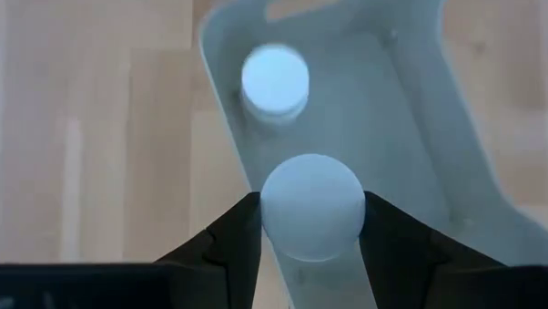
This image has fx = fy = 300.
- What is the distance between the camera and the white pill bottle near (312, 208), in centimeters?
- 9.3 centimeters
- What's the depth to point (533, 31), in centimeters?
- 23.1 centimeters
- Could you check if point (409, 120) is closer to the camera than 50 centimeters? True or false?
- true
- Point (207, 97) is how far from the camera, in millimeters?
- 229 millimeters
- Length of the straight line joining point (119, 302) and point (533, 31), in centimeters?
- 32.4 centimeters
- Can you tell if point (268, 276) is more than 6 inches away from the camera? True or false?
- true
